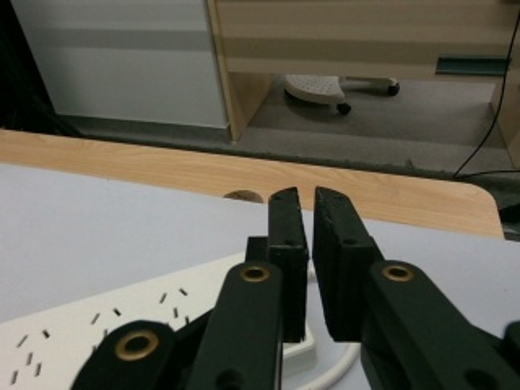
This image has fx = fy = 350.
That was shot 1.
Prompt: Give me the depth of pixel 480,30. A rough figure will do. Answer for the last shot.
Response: 1061 millimeters

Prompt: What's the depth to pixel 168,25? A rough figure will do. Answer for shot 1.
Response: 1333 millimeters

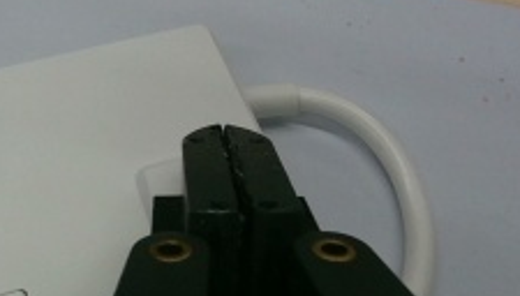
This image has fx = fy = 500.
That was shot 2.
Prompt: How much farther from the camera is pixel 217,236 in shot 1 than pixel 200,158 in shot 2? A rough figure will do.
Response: 222 millimeters

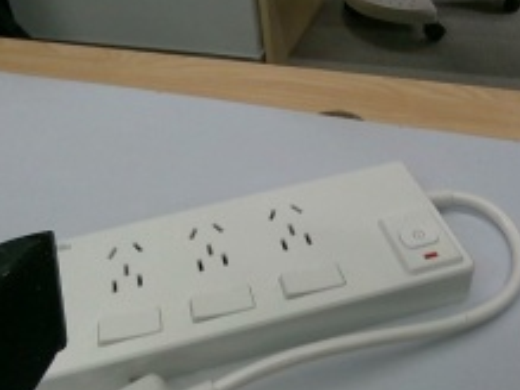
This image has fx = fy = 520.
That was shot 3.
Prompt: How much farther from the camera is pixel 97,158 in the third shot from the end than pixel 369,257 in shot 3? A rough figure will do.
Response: 222 millimeters

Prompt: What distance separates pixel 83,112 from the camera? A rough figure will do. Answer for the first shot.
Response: 1728 millimeters

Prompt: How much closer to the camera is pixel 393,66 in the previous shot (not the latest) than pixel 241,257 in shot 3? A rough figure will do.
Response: 82 millimeters

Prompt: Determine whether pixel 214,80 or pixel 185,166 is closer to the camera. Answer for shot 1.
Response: pixel 185,166

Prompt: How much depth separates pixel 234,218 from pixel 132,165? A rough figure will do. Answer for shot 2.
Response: 41 millimeters

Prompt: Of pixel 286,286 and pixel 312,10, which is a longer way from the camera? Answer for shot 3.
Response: pixel 312,10

